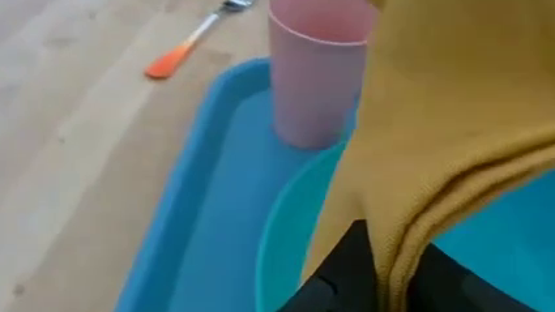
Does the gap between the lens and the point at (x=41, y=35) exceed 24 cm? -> Yes
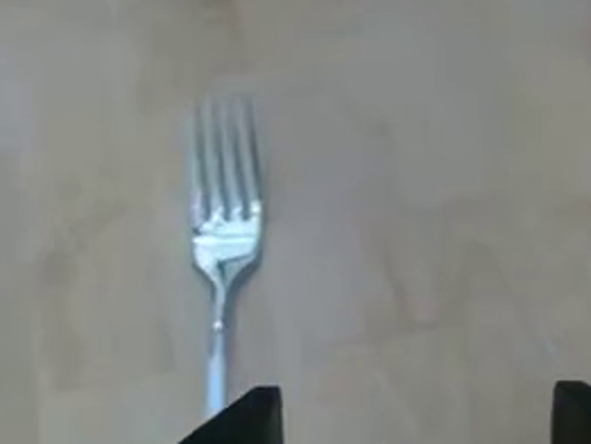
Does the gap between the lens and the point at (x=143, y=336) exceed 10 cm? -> Yes
